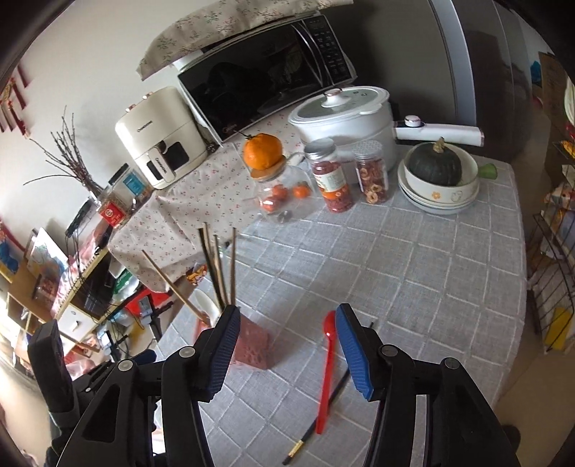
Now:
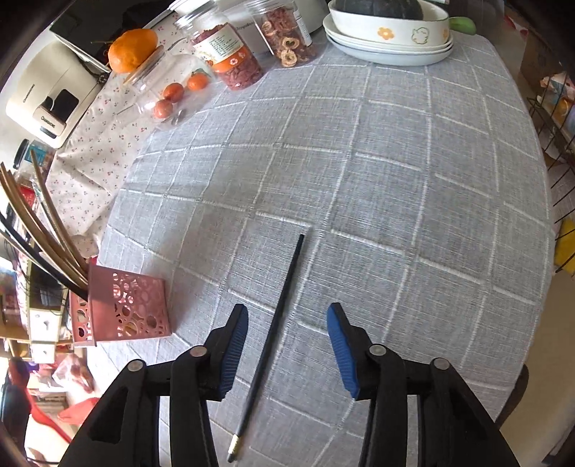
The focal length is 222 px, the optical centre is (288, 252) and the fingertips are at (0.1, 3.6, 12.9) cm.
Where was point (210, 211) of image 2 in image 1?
[314, 298]
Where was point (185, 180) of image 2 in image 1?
[294, 272]
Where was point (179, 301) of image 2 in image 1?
[280, 350]
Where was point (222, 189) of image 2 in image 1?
[324, 286]
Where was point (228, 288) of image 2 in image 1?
[322, 346]
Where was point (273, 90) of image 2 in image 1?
[361, 222]
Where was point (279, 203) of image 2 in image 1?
[361, 302]
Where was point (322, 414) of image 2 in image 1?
[367, 423]
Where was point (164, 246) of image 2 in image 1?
[273, 312]
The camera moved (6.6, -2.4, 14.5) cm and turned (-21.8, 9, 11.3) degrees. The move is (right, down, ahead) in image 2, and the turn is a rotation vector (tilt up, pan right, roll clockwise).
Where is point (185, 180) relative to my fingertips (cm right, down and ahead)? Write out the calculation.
Match in image 1: (294, 272)
Lens distortion: too large to triangulate
Estimated depth ~ 23.8 cm
Right of the camera ~ -12.5 cm
Down from the camera ~ -8.8 cm
From the fingertips = (right, down, depth) - fingertips = (-12.5, -8.8, 23.8) - (0.1, 3.6, 12.9) = (-12.6, -12.4, 10.9) cm
Would the fingertips close on that exact spot? no
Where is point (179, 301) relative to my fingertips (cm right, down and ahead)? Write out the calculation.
Match in image 1: (280, 350)
Lens distortion: too large to triangulate
Estimated depth ~ 20.7 cm
Right of the camera ~ -11.4 cm
Down from the camera ~ 5.1 cm
From the fingertips = (right, down, depth) - fingertips = (-11.4, 5.1, 20.7) - (0.1, 3.6, 12.9) = (-11.5, 1.5, 7.8) cm
Would the fingertips close on that exact spot? no
